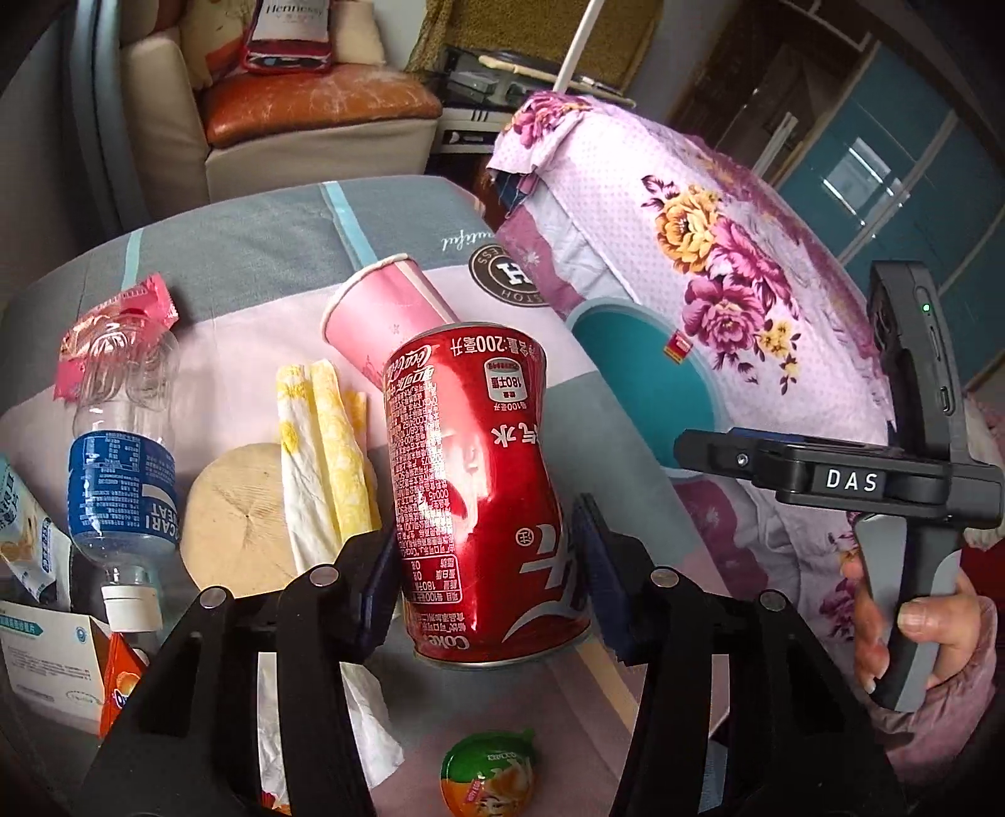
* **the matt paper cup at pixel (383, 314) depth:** 19cm
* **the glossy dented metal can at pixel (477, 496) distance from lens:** 9cm
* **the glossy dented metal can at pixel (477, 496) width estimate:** 4cm
